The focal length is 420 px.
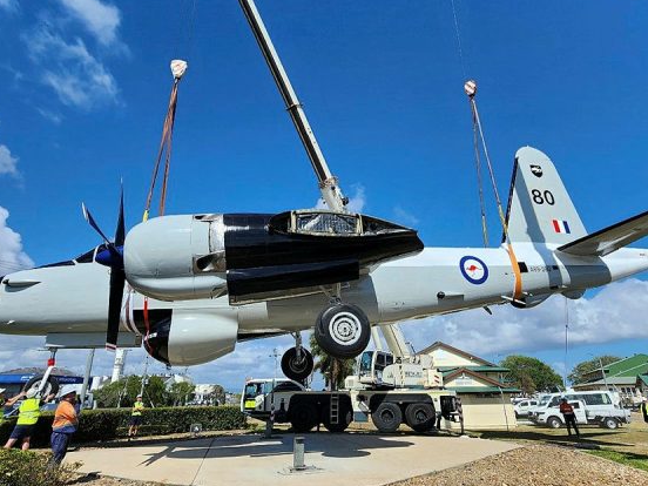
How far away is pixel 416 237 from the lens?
372 inches

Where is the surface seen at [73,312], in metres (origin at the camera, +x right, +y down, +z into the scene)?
(-6.32, 1.77, 10.69)

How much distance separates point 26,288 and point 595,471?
13395 millimetres

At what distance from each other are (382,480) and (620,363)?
83976mm

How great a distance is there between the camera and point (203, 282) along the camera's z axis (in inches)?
348

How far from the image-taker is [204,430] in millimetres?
22528

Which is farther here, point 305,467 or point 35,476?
point 305,467

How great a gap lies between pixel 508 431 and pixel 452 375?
35.2ft

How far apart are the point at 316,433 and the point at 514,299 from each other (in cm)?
794

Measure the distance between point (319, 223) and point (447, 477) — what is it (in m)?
5.26

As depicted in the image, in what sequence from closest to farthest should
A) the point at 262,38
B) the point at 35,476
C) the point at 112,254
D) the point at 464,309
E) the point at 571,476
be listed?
the point at 35,476
the point at 571,476
the point at 112,254
the point at 464,309
the point at 262,38

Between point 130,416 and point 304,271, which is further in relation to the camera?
point 130,416

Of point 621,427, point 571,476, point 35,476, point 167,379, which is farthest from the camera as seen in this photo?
point 167,379

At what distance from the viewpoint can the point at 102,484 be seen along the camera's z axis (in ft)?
22.8

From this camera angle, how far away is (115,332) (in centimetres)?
1030

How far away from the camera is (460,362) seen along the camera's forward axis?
50962mm

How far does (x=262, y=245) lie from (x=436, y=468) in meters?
5.36

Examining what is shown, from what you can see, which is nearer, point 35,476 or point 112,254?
point 35,476

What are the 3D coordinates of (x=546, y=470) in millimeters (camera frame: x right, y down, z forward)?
(4119, 4203, 7706)

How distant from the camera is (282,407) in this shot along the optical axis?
1585cm

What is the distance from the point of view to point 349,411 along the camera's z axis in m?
15.8

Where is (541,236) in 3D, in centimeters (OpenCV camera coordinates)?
(691, -20, 1320)

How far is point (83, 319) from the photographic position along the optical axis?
10.8 meters
